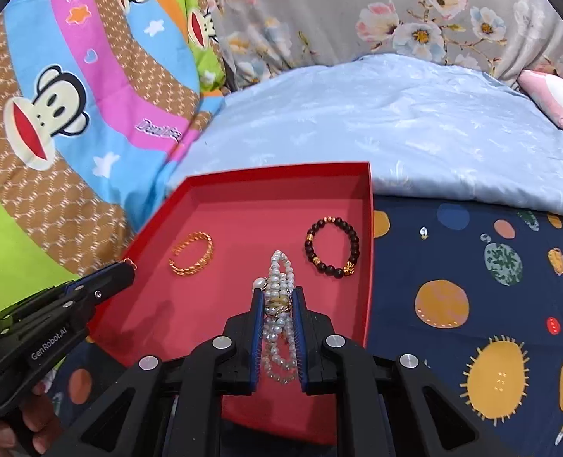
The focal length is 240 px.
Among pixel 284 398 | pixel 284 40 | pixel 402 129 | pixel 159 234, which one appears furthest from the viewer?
pixel 284 40

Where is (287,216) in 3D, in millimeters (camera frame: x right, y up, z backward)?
(7, 14, -272)

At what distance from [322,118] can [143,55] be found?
1.700 ft

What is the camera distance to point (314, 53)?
0.787 m

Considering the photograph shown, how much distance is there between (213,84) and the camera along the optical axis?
0.720 m

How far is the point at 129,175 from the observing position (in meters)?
0.331

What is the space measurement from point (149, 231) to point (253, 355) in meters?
0.238

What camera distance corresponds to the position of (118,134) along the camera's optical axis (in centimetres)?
37.6

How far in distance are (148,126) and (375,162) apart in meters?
0.448

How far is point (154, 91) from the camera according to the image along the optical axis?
455mm

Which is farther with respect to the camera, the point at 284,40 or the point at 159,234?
the point at 284,40

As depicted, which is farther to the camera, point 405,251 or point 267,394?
point 405,251

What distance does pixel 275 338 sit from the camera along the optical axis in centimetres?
10.7

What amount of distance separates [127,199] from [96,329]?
0.649 feet

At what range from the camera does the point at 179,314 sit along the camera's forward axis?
0.206 m

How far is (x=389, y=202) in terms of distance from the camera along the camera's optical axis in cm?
25.3

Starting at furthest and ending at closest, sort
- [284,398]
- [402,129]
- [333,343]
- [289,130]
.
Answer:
[289,130] > [402,129] > [284,398] > [333,343]

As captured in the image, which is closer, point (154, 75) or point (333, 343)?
point (333, 343)

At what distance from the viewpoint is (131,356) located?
178 millimetres

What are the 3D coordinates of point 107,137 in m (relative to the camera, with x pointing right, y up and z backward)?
(-0.346, 0.185, -0.361)

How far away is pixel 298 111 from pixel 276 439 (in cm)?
50.2

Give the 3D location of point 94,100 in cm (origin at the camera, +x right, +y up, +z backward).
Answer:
(-38.0, 27.0, -32.5)

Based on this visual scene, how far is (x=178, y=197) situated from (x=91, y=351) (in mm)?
229
